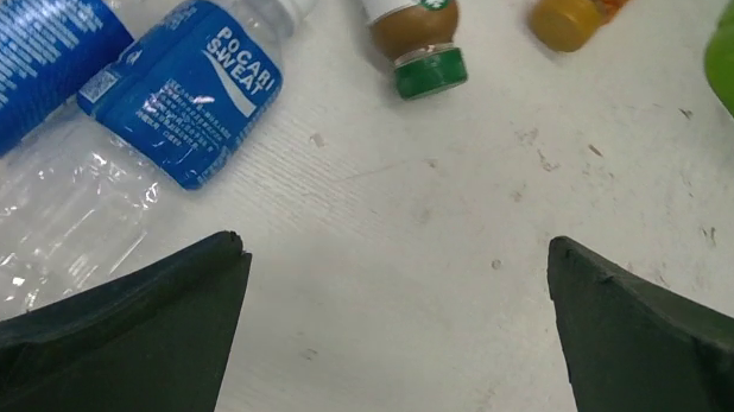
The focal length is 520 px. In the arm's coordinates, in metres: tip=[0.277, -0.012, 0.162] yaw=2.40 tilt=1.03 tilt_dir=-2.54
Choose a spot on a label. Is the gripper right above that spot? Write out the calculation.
Label: at (20, 33)
Where the gripper would land: (311, 240)
Gap right in the image: about -0.127 m
Gap up in the image: about 0.080 m
Image right, in the arm's axes = (cos(yaw), sin(yaw)) = (cos(2.40), sin(2.40)) = (-0.737, 0.675)
Image up, in the arm's axes = (-sin(yaw), cos(yaw)) = (-0.675, -0.737)
Move = gap right * image right + gap up * image up = -0.127 * (-0.737, 0.675) + 0.080 * (-0.675, -0.737) = (0.040, -0.145) m
Goal = tip + move = (0.277, -0.012) + (0.040, -0.145) = (0.317, -0.157) m
Distance to move = sqrt(0.040^2 + (-0.145)^2) = 0.150 m
Lined up (within 0.02 m)? 0.150 >= 0.02, so no
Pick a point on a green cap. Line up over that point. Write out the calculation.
Green cap: at (430, 75)
Where the gripper would land: (311, 240)
Gap right in the image: about 0.053 m
Gap up in the image: about 0.088 m
Image right, in the arm's axes = (cos(yaw), sin(yaw)) = (cos(2.40), sin(2.40)) = (-0.737, 0.675)
Image up, in the arm's axes = (-sin(yaw), cos(yaw)) = (-0.675, -0.737)
Move = gap right * image right + gap up * image up = 0.053 * (-0.737, 0.675) + 0.088 * (-0.675, -0.737) = (-0.098, -0.029) m
Goal = tip + move = (0.277, -0.012) + (-0.098, -0.029) = (0.179, -0.041) m
Distance to move = sqrt((-0.098)^2 + (-0.029)^2) = 0.102 m
Lined up before moving (within 0.02 m)? 0.102 >= 0.02, so no
